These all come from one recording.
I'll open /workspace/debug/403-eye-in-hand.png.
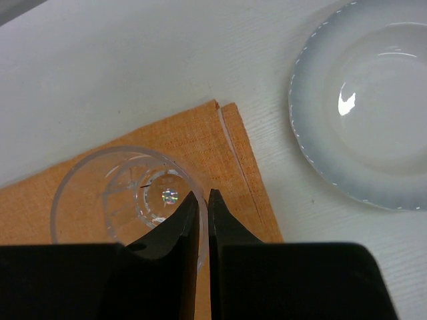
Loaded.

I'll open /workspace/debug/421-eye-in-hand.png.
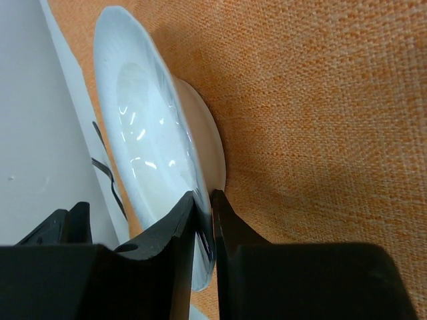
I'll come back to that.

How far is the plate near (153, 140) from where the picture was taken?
21.1 centimetres.
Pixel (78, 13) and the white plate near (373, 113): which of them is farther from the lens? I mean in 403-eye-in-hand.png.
Pixel (78, 13).
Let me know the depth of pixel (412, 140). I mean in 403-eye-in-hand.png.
23.9 centimetres.
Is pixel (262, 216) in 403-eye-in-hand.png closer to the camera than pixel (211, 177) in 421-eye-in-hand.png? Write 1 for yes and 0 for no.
0
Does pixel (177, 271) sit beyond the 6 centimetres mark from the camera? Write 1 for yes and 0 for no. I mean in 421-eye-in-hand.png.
1
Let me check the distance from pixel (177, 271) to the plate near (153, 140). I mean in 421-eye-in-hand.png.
14.7 centimetres.
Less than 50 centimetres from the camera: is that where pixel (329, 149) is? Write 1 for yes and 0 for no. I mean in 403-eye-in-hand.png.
1
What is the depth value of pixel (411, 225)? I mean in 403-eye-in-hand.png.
23.7 centimetres.
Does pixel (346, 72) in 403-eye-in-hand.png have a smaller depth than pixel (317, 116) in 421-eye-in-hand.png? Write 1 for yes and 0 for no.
0
